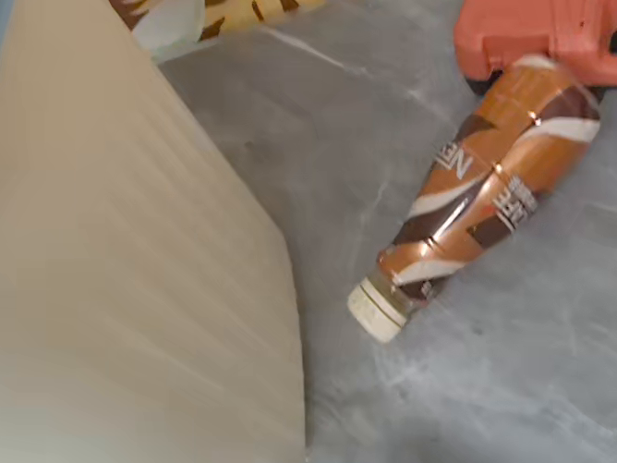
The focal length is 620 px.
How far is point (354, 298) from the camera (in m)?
0.336
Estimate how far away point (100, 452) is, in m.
0.181
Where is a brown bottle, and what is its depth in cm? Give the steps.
Position in the image: (483, 194)
Edge pixels: (371, 335), (572, 75)
Apparent span = √((572 - 371)² + (335 - 75)²) = 329 px
Physical span ≈ 16.5 cm
Depth = focal length × physical span / apparent span = 620 × 16.5 / 329 = 31.1 cm
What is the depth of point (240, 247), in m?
0.305
